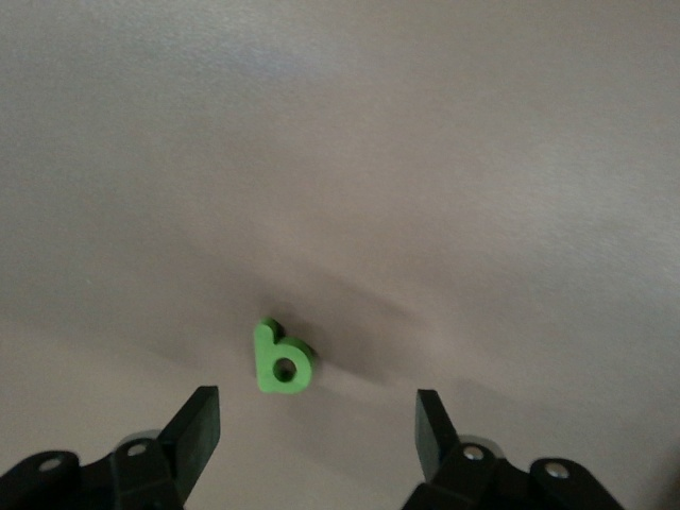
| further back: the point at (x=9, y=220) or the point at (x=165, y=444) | the point at (x=9, y=220) |
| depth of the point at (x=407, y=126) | 16 cm |
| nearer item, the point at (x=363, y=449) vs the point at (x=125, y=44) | the point at (x=125, y=44) |
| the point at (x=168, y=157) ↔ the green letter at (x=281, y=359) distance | 10 cm |
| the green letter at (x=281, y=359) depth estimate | 18 cm |
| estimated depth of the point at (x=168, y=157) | 17 cm |
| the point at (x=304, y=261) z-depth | 17 cm |
